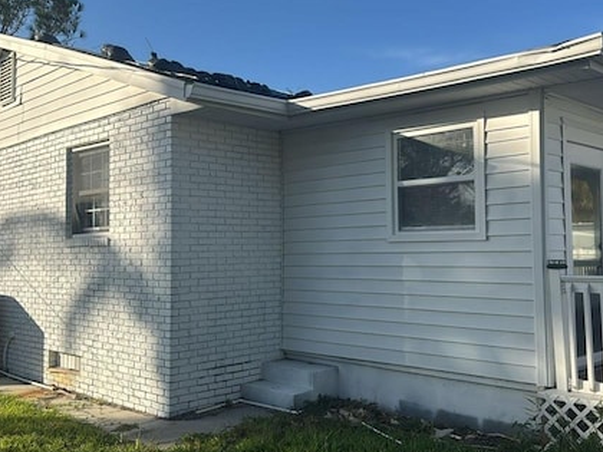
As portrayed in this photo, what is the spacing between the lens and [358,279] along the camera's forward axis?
6.01 meters

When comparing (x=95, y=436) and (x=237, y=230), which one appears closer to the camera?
(x=95, y=436)

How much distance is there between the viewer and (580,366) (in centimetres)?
523

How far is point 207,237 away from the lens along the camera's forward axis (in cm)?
605

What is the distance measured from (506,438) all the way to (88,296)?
445 cm

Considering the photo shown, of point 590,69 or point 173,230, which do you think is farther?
point 173,230

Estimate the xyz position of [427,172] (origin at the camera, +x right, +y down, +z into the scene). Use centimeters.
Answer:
(113, -48, 559)

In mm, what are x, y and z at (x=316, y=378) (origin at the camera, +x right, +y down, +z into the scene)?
(146, 1468, 6020)

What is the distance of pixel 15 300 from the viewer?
8.07 m

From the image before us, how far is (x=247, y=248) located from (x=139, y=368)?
155 cm

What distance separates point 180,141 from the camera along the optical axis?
19.3ft

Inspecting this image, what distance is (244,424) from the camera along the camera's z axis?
5.31 meters

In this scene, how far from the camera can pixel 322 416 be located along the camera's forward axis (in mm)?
5476

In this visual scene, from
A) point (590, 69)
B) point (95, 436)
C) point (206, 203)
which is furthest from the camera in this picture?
point (206, 203)

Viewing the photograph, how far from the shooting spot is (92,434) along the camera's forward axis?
17.1ft

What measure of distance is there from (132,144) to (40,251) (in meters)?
2.27

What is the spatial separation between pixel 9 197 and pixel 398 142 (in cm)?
529

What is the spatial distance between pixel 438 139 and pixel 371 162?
70 centimetres

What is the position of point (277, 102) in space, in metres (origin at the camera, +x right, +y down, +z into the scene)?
(-0.22, -1.18, 5.96)

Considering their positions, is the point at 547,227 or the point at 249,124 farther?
the point at 249,124

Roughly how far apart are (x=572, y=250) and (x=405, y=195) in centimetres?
150

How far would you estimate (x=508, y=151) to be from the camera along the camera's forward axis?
4991 mm

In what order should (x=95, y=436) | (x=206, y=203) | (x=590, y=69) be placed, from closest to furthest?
1. (x=590, y=69)
2. (x=95, y=436)
3. (x=206, y=203)
